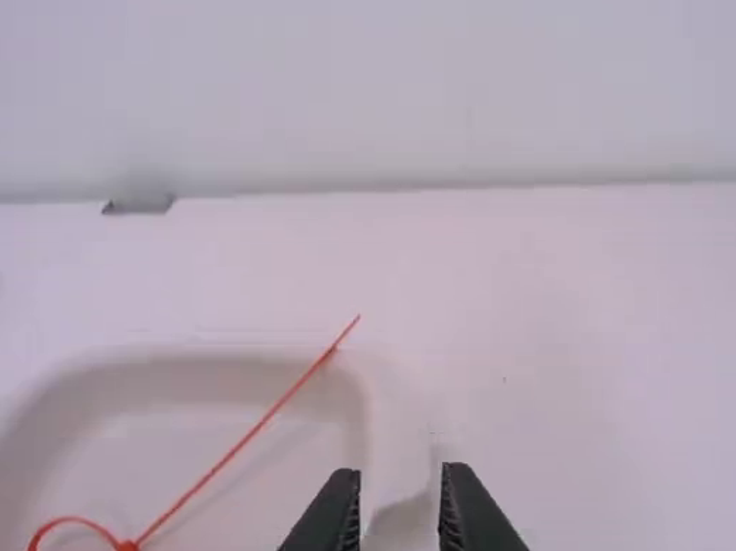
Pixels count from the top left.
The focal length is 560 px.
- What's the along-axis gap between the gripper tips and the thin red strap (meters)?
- Projected onto the approach axis, the distance from the fingertips to the thin red strap comes to 0.11 meters.
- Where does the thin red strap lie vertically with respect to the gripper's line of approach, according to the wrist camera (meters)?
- In the tool frame, the up-or-down offset from the tool line to the thin red strap is 0.15 meters down.
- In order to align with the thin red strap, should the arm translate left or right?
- For alignment with the thin red strap, the direction of travel is left.
